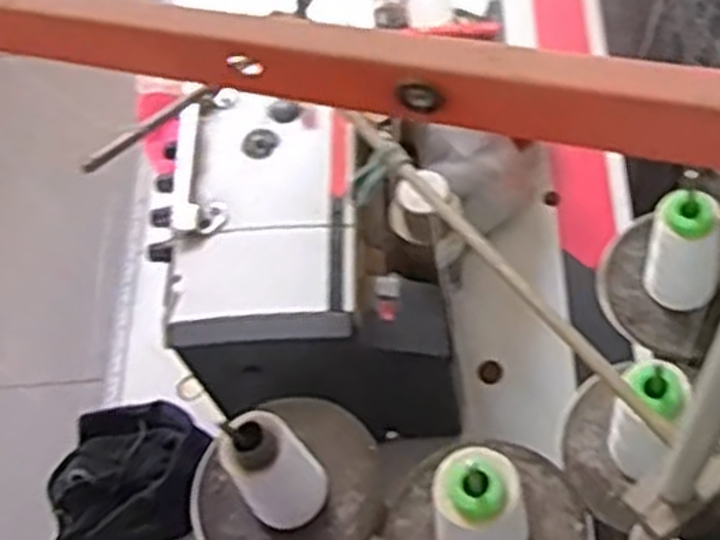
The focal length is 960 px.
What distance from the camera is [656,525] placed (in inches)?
16.75

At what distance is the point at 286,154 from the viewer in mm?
766

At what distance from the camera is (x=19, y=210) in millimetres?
2570

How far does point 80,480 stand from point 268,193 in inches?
13.08

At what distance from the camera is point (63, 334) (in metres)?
2.576

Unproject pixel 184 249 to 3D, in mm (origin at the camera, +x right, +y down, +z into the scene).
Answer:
(-132, -16, 747)

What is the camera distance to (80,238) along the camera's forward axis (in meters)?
2.591

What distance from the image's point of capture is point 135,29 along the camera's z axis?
9.63 inches

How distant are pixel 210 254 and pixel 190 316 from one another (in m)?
0.053

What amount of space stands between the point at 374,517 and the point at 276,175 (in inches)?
10.95

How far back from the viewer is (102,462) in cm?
89.6

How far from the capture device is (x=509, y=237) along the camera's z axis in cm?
98.2

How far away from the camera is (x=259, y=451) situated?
1.828 ft

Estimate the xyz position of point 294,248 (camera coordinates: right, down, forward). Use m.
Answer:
(-0.048, -0.016, 0.725)

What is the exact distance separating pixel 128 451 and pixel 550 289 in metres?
0.434

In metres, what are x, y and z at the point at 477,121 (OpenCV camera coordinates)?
(0.028, -0.035, 0.228)
